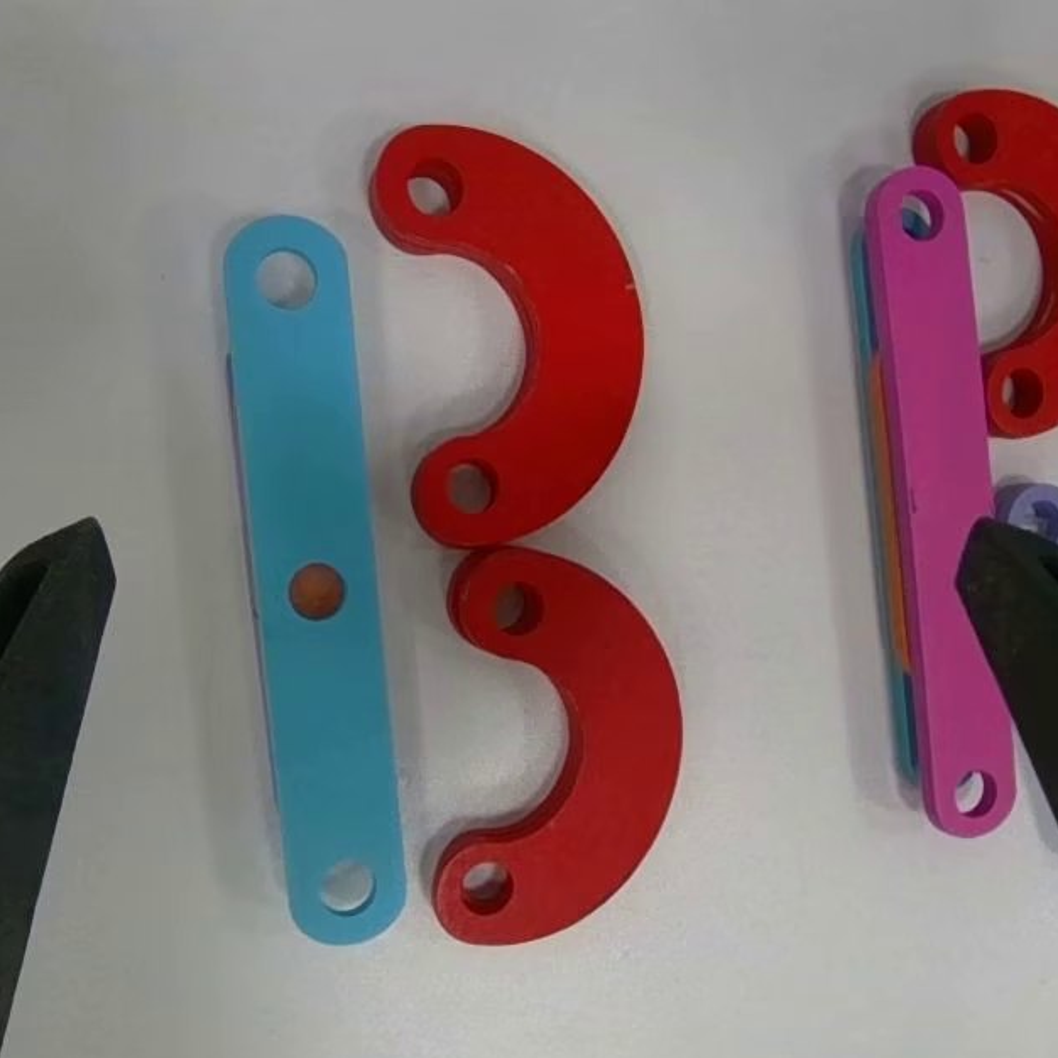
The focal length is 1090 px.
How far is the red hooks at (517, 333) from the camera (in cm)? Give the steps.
Actual span ≈ 6.8 cm
Edges: (489, 132), (544, 525)
Apparent span = √((544 − 489)² + (525 − 132)²) = 397 px
Distance = focal length × actual span ÷ apparent span = 1090 × 6.8 ÷ 397 = 18.7 cm
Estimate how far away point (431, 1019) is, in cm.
20.1
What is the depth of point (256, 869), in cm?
19.1
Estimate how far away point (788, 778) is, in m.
0.218
